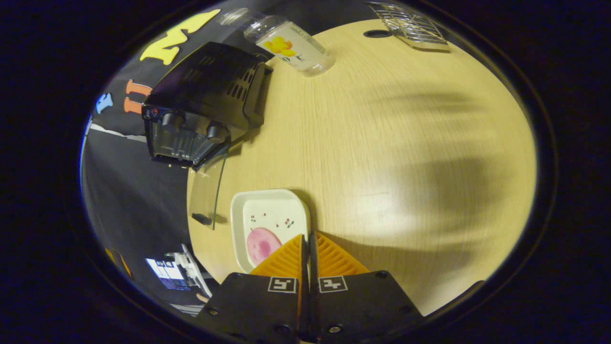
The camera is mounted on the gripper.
1. Work out how far the square white tray at (268, 210) is from the camera's viewpoint.
About 19.7 centimetres.
2. Work out how far the spot at pixel (228, 80) is from the camera's viewpoint.
About 19.0 centimetres.
3. Work out how far the spot at pixel (269, 173) is from the camera's viewpoint.
About 22.1 centimetres.
4. Work out how far the spot at pixel (404, 213) is from the camera's viewpoint.
About 11.0 centimetres.
5. Work out how far the spot at pixel (362, 86) is from the camera's viewpoint.
About 14.8 centimetres.
